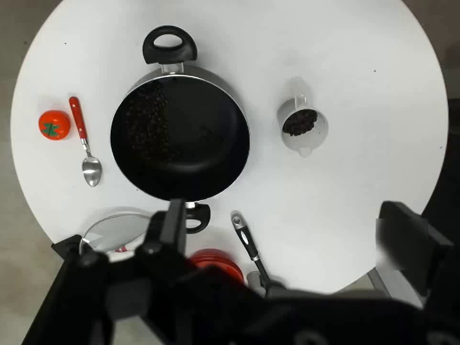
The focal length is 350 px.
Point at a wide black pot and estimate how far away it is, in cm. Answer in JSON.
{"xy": [178, 135], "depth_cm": 72.0}
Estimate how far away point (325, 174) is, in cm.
76.1
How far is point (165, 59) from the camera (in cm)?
54.1
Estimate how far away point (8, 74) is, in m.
1.45
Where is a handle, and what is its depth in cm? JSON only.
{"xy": [166, 55], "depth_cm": 53.8}
